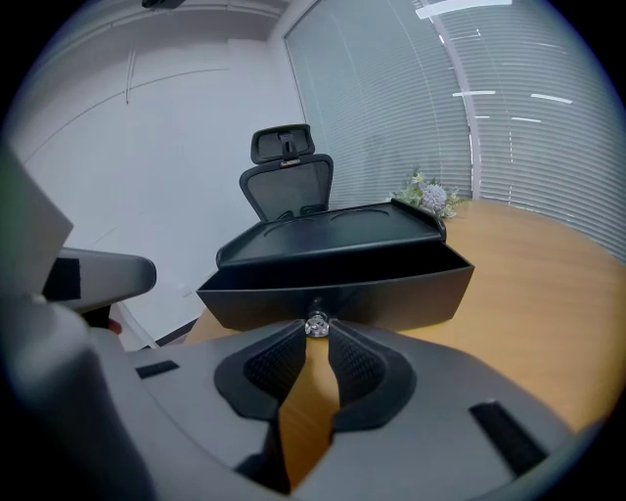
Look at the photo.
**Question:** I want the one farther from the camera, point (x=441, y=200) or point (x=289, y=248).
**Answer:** It's point (x=441, y=200).

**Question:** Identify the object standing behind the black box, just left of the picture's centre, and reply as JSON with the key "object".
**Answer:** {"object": "office chair"}

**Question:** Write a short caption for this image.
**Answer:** Gripper pulling at a black drawer

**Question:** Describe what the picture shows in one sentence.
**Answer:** A fisheye view shows a grey gripper with black fingertips at the knob of an open black drawer on a wooden table, with an office chair, flowers and window blinds behind it.

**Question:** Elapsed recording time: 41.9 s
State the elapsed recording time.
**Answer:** The elapsed recording time is 41.9 seconds.

